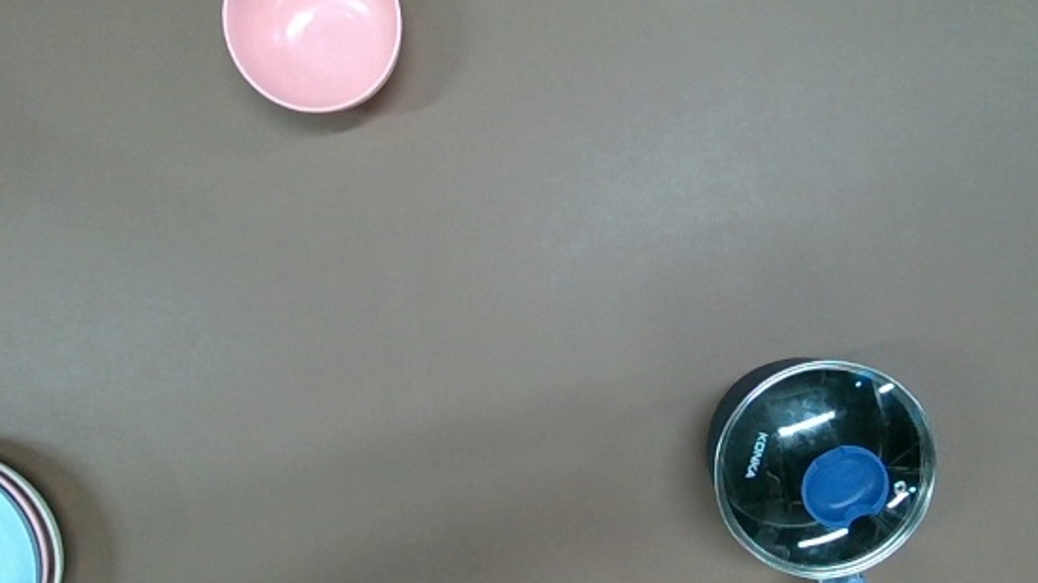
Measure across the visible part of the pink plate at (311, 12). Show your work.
Actual size: about 12.9 cm
Edges: (222, 19), (399, 19)
Size in pixels = 399 - 222 = 177 px
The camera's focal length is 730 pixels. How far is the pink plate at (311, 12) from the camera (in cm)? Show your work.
Depth = focal length * actual size / size in pixels = 730 * 12.9 / 177 = 53.2 cm
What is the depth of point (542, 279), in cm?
62.4
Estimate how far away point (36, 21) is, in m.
0.60
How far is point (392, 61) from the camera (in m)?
0.55
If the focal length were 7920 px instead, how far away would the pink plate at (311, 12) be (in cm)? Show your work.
Depth = focal length * actual size / size in pixels = 7920 * 12.9 / 177 = 577.2 cm
